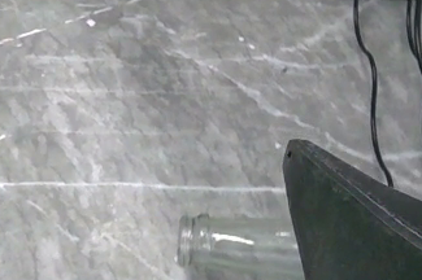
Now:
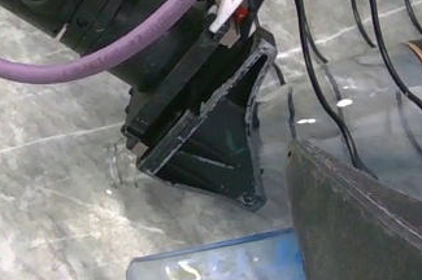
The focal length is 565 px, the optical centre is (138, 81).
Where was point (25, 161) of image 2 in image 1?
[97, 202]
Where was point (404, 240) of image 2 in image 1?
on the gripper
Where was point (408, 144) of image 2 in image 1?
out of view
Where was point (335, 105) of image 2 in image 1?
out of view
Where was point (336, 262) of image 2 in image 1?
on the gripper
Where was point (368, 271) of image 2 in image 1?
on the gripper
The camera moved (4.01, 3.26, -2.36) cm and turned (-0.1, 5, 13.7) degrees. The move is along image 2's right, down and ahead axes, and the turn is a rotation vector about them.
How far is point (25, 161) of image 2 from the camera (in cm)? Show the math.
Match in image 1: (97, 202)
Lens distortion: small
Without the rotation = (97, 202) rotated by (0.1, -5, -13.7) degrees = (78, 214)
Parallax in x = 78 - 25 = 53 px
Pixels from centre = 78 - 138 = -60 px
Depth = (focal length * move right - pixels from centre * move ahead) / parallax = (565 * 4.01 - (-60) * (-2.36)) / 53 = (2265.65 - 141.6) / 53 = 2124.05 / 53 = 40.1 cm
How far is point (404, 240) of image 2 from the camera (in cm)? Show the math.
Match in image 1: it moves with the camera, so can't triangulate
Estimated depth ≈ 8.0 cm
